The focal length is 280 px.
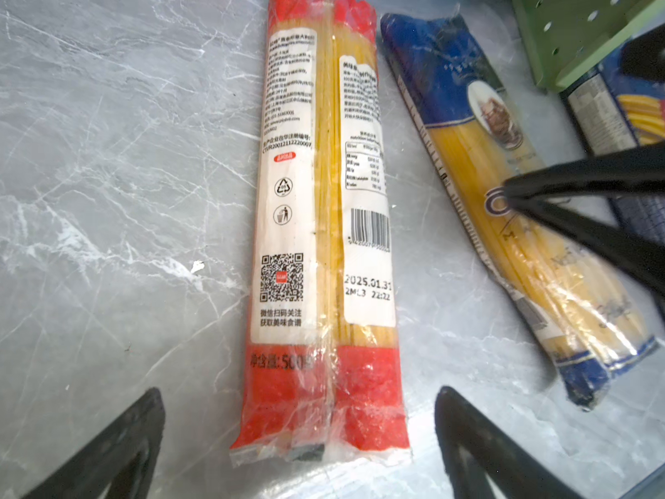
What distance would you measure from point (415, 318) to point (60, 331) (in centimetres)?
19.8

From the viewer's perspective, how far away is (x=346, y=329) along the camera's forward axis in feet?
0.457

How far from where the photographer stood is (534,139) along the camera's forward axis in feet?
0.869

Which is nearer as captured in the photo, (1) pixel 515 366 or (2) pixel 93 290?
(2) pixel 93 290

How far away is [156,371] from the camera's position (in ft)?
0.447

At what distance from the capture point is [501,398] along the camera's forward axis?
188 millimetres

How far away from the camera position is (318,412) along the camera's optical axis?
0.125 meters

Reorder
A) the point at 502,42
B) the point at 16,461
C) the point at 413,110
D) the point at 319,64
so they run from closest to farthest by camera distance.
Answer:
the point at 16,461 → the point at 319,64 → the point at 413,110 → the point at 502,42

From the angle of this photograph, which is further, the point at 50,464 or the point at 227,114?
the point at 227,114

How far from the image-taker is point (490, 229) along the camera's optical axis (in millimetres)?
197

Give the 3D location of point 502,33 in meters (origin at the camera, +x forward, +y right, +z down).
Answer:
(0.298, 0.169, -0.203)

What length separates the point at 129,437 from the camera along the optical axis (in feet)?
0.224

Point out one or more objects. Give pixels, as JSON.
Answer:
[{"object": "red-ended clear bag", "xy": [322, 216]}]

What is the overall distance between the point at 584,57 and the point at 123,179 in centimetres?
35.7

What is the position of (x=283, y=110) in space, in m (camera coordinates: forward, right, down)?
(0.167, -0.031, -0.079)

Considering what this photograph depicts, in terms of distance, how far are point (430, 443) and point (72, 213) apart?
0.238m

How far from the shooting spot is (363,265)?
0.152 meters

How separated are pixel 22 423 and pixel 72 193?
0.111 meters
